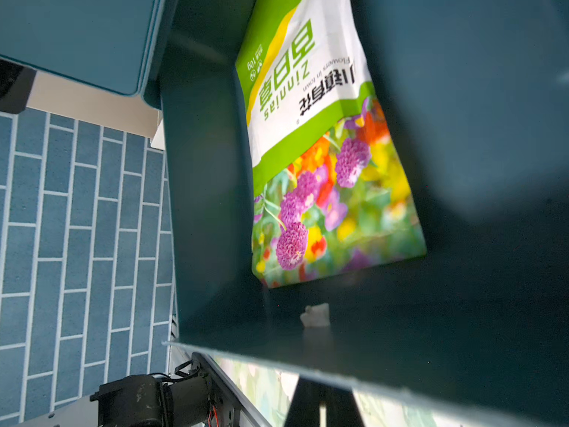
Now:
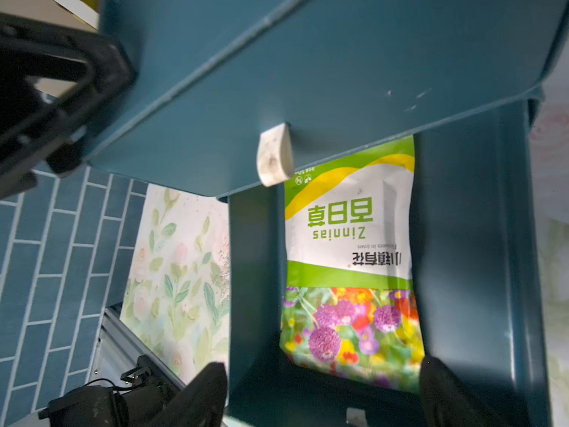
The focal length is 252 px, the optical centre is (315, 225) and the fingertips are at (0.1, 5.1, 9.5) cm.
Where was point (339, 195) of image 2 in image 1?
[283, 50]
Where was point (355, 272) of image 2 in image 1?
[304, 124]
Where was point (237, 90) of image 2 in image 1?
out of view
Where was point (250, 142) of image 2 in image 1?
out of view
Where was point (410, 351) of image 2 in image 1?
[388, 193]
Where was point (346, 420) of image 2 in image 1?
[302, 321]
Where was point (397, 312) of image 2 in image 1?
[362, 145]
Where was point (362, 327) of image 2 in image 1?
[326, 198]
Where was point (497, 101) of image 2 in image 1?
out of view
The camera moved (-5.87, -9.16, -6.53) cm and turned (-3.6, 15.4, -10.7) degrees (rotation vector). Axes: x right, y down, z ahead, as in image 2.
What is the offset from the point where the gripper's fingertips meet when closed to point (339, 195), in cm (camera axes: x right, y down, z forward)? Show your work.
Same point in image 1: (283, 50)
Lens distortion: small
Without the rotation = (283, 50) rotated by (3.6, -15.4, 10.7) degrees = (247, 4)
Parallax in y = 4 − 195 = -191 px
Pixels from centre = 4 − 225 = -221 px
Depth = (focal length × move down − pixels from centre × move ahead) ÷ parallax = (252 × (-9.16) − (-221) × (-6.53)) ÷ (-191) = (-2308.32 − 1443.13) ÷ (-191) = -3751.45 ÷ (-191) = 19.6 cm
Right of the camera = (x − centre x) × depth ÷ focal length = (339 − 315) × 19.6 ÷ 252 = 1.9 cm
Down from the camera = (y − centre y) × depth ÷ focal length = (195 − 225) × 19.6 ÷ 252 = -2.3 cm
Offset = (right, down, depth) − fingertips = (1.9, -2.3, 19.6) − (0.1, 5.1, 9.5) = (1.8, -7.4, 10.1) cm
Between the fingers? no
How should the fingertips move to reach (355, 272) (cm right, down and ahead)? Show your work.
Same point in image 1: (304, 124)
Lens distortion: small
Without the rotation = (304, 124) rotated by (3.6, -15.4, 10.7) degrees = (255, 94)
Parallax in y = 94 − 272 = -178 px
Pixels from centre = 94 − 225 = -131 px
Depth = (focal length × move down − pixels from centre × move ahead) ÷ parallax = (252 × (-9.16) − (-131) × (-6.53)) ÷ (-178) = (-2308.32 − 855.43) ÷ (-178) = -3163.75 ÷ (-178) = 17.8 cm
Right of the camera ≈ 2.8 cm
Down from the camera ≈ 3.1 cm
Offset = (right, down, depth) − fingertips = (2.8, 3.1, 17.8) − (0.1, 5.1, 9.5) = (2.7, -2.0, 8.3) cm
Between the fingers? no
